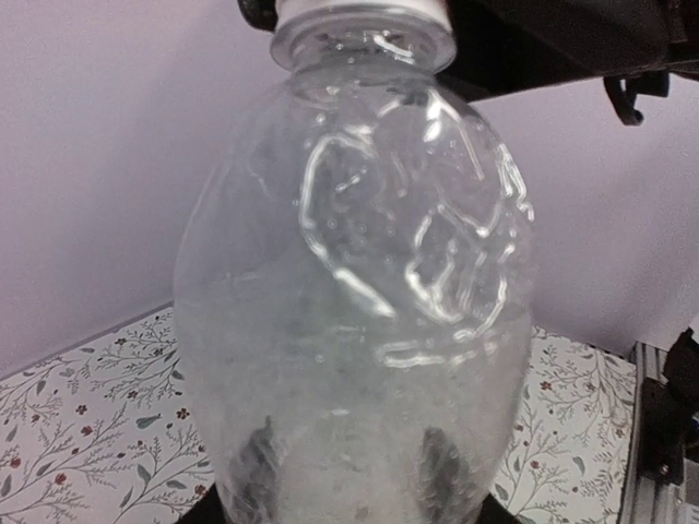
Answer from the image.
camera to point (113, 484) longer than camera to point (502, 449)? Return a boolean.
False
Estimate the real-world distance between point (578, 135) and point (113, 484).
Approx. 76.4 cm.
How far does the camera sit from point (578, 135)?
Approx. 48.3 cm.
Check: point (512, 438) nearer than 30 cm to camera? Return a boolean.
False
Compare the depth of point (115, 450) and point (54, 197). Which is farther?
Point (54, 197).
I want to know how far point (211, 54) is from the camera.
Approx. 53.9 cm.
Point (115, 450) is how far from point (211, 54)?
Approx. 60.2 cm.
